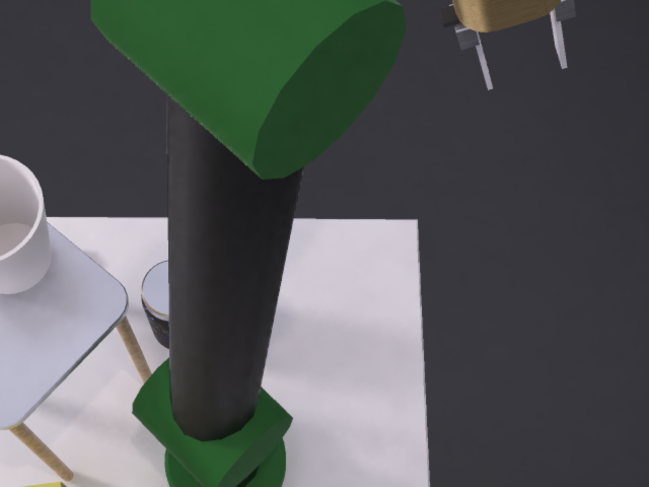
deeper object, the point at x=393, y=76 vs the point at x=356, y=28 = point at x=393, y=76
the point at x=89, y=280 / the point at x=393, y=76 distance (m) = 1.40
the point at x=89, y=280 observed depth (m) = 0.80
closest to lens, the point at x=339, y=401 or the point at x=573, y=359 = point at x=339, y=401
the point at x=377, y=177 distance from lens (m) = 2.01
